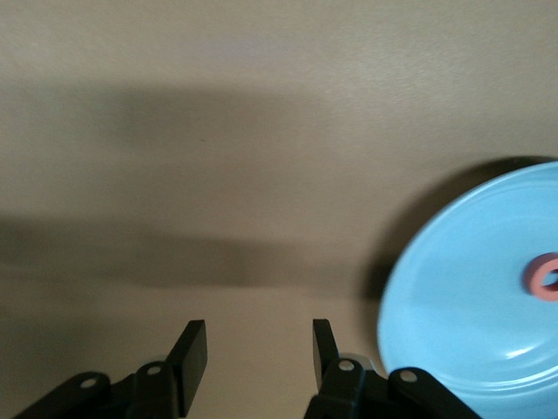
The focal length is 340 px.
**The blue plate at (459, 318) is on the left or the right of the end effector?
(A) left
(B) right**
B

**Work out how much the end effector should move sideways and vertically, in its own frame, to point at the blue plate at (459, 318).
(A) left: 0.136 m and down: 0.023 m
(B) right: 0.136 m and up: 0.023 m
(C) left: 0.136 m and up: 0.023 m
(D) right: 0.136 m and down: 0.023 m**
D

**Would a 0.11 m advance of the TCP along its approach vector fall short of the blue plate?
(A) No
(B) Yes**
A

